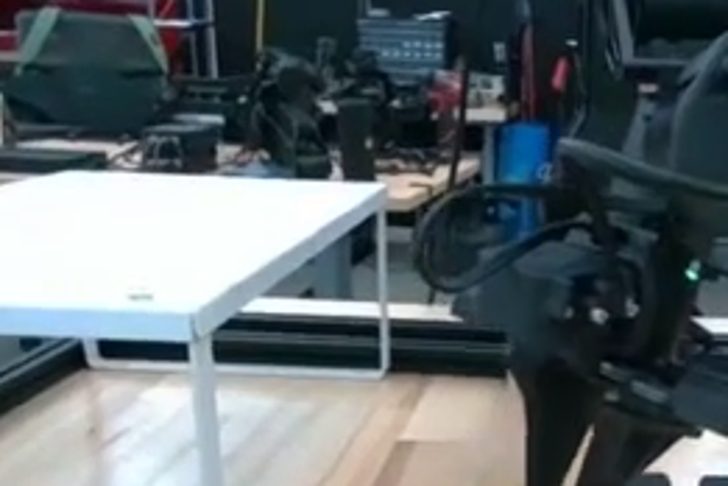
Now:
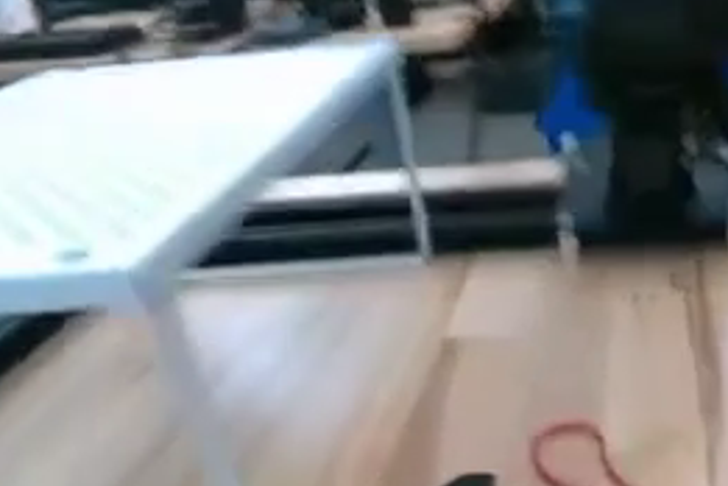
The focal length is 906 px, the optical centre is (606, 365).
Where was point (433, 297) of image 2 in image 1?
[390, 405]
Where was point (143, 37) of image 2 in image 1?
[109, 165]
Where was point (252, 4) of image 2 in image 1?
[220, 148]
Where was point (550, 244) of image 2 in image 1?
[497, 375]
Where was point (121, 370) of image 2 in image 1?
[91, 436]
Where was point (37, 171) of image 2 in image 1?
[85, 240]
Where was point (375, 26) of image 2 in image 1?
[335, 182]
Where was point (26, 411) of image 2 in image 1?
out of view
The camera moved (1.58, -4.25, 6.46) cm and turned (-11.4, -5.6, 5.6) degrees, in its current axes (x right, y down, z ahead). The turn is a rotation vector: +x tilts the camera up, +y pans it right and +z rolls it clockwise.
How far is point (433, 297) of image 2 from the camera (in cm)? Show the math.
In image 1: (390, 405)
Lens distortion: small
With the camera's turn undone = (390, 405) rotated by (11.4, 5.6, -5.6) degrees = (476, 241)
Disparity in y = 241 − 297 = -56 px
Pixels from centre = 241 − 365 = -124 px
Depth = (focal length × move down − pixels from centre × move ahead) ÷ disparity = (906 × (-4.25) − (-124) × 6.46) ÷ (-56) = (-3850.5 − (-801.04)) ÷ (-56) = -3049.46 ÷ (-56) = 54.5 cm
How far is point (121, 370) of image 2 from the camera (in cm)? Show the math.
In image 1: (91, 436)
Lens distortion: small
With the camera's turn undone = (91, 436) rotated by (11.4, 5.6, -5.6) degrees = (203, 300)
Disparity in x = 203 − 121 = 82 px
Pixels from centre = 203 − 606 = -403 px
Depth = (focal length × move right − pixels from centre × move ahead) ÷ disparity = (906 × 1.58 − (-403) × 6.46) ÷ 82 = (1431.48 − (-2603.38)) ÷ 82 = 4034.86 ÷ 82 = 49.2 cm
